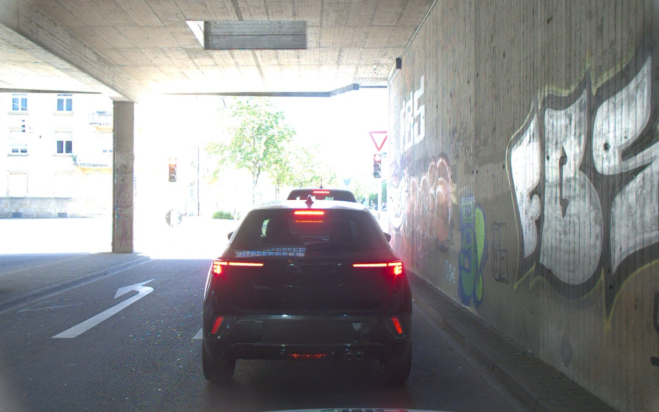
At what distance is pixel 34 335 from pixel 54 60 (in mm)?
6502

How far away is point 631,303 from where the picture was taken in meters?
3.87

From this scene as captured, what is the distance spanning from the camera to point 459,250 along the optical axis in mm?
8343

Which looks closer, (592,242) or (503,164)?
(592,242)

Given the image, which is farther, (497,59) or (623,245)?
(497,59)

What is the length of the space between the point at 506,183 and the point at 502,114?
78 cm

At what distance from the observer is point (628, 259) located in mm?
3950

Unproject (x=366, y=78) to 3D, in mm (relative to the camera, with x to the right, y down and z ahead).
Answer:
(893, -3361, 15689)

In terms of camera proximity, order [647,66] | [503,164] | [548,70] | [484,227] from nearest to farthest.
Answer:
[647,66] < [548,70] < [503,164] < [484,227]

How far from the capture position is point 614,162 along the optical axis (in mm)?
4110

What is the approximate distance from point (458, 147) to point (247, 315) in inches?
201

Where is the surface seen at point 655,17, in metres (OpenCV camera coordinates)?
(2.09, -1.15, 3.62)

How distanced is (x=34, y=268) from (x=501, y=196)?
9.94m

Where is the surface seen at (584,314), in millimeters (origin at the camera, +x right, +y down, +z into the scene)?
(2044, 870, 4532)

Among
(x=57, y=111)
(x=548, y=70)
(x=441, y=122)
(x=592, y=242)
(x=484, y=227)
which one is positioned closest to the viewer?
(x=592, y=242)

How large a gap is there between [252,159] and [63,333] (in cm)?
5226

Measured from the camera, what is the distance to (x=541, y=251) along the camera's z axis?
541cm

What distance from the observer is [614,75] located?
4.10 meters

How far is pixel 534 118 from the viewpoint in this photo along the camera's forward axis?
5591mm

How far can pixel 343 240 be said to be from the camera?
5125 millimetres

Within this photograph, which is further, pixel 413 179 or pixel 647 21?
pixel 413 179

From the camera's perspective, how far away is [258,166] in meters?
59.8

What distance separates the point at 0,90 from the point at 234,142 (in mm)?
47611
